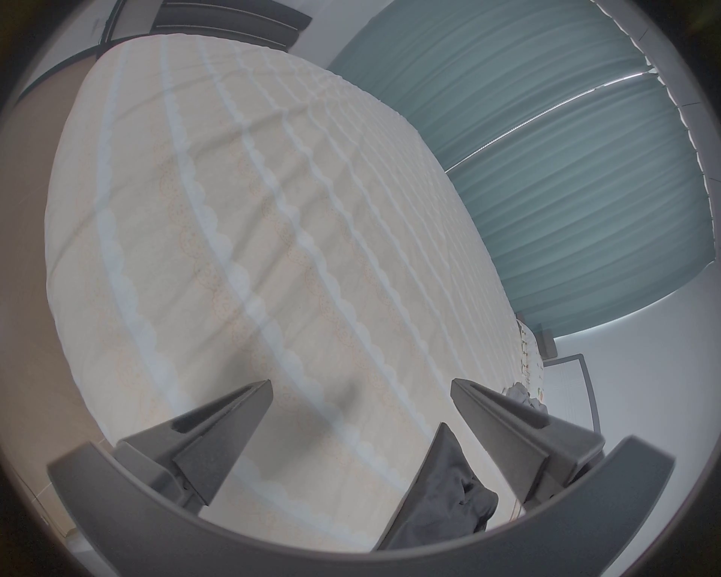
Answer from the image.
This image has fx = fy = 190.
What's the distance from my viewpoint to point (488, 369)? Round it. 0.43 m.
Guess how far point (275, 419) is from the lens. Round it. 0.12 m.
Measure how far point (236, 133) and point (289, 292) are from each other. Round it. 0.19 m.
